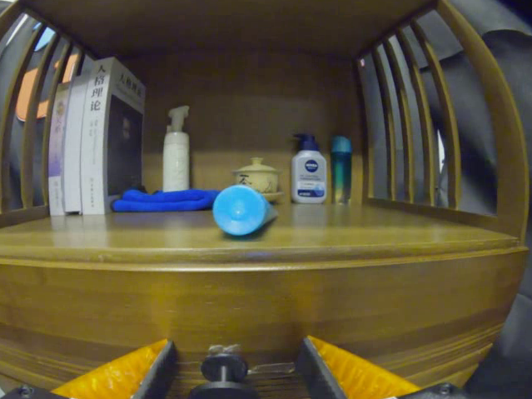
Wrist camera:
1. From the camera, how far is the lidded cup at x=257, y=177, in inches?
Its depth is about 15.4 inches.
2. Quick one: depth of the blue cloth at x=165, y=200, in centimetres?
Roughly 33.3 centimetres.
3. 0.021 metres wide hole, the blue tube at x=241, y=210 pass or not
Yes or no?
No.
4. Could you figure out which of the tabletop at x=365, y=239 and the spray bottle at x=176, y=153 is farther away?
It would be the spray bottle.
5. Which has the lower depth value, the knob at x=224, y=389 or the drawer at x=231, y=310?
The closer one is the knob.
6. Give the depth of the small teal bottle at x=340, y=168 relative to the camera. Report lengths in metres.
That's 0.449 metres.
